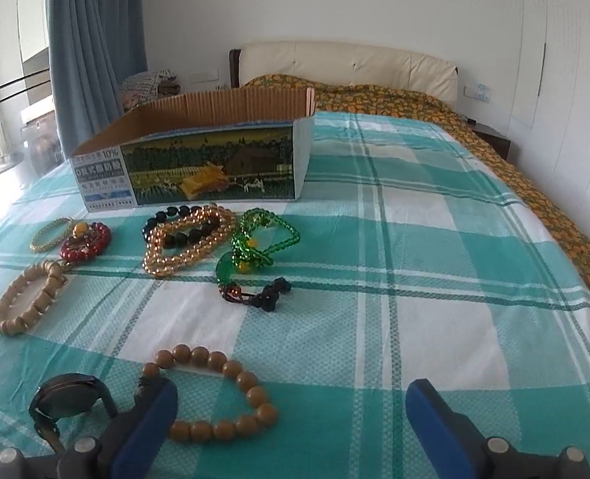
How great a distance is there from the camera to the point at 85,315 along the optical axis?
7.69 inches

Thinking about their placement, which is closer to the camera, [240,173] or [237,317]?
[237,317]

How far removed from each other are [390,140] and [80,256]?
501 mm

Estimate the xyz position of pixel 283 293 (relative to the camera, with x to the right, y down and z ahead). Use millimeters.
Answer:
(-8, 37, 212)

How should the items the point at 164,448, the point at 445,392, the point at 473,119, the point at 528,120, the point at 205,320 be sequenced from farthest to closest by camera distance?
the point at 473,119 > the point at 528,120 > the point at 205,320 > the point at 445,392 > the point at 164,448

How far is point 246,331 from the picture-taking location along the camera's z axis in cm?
18.6

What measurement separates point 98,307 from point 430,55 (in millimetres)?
2650

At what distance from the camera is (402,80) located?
79.14 inches

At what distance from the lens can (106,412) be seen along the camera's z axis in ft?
0.44

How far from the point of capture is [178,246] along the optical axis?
0.26 meters

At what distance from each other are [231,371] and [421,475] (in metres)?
0.12

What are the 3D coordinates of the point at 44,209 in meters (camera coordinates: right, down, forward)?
(-0.392, -0.069, 0.369)

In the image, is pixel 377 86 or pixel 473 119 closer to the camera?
pixel 377 86

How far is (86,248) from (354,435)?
283 mm

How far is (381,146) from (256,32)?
221.0cm

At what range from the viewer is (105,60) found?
1453mm

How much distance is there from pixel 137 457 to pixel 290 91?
466 millimetres

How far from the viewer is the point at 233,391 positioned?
0.15 meters

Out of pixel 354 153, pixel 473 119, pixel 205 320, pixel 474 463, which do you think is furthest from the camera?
pixel 473 119

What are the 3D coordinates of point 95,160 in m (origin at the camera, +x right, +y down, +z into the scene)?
(-0.225, -0.101, 0.294)

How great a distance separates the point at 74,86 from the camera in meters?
1.30

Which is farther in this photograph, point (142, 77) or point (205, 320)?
point (142, 77)

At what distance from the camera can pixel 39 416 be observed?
0.329ft
